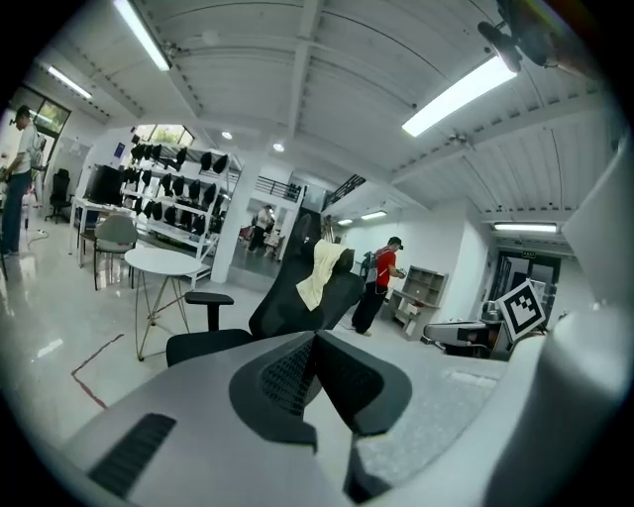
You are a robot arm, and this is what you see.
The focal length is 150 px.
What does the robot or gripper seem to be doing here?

It may be about to handle the fabric on the chair, but no object is clearly being held.

camera to the chair @ (282, 312) distance pls
(in metres) Reply in plain English.

Looks like 0.78 m.

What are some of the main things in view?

People, chairs, a round white table, white shelves, ceiling lights, a black-and-white marker

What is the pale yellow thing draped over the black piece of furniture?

It looks like a piece of cloth or a towel.

